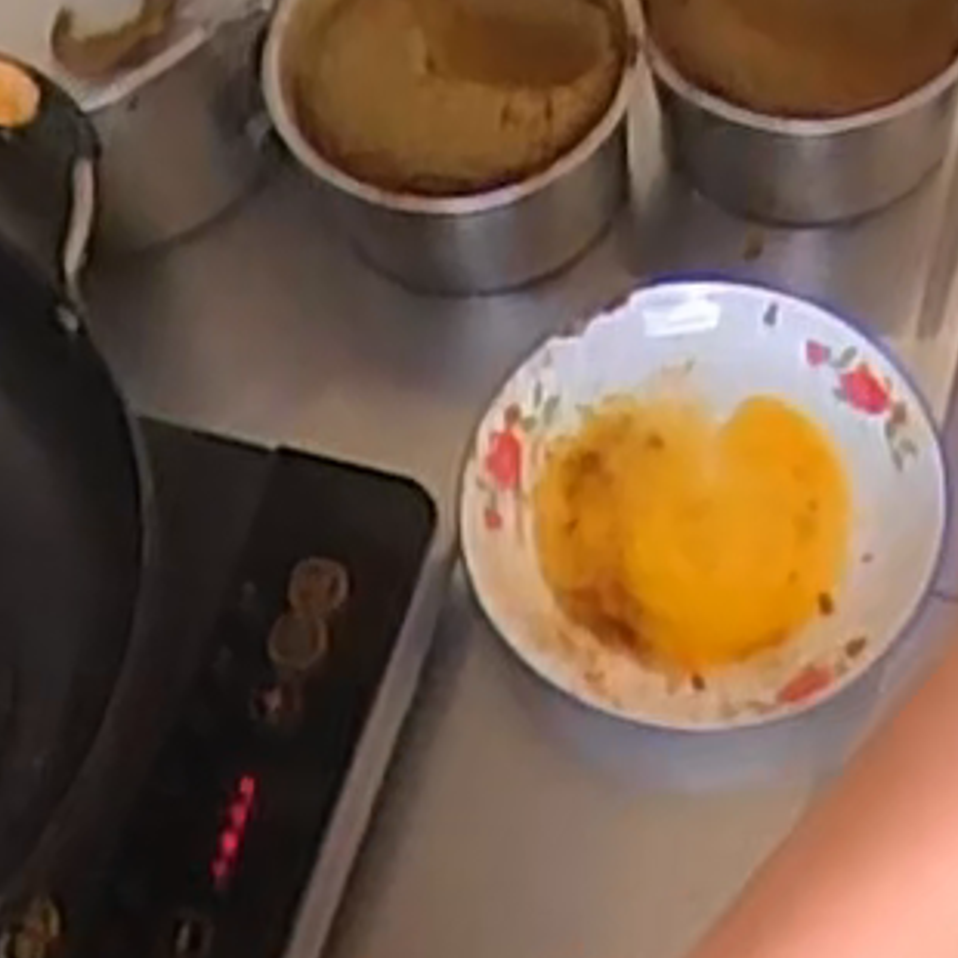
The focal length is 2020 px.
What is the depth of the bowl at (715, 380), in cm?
79.1
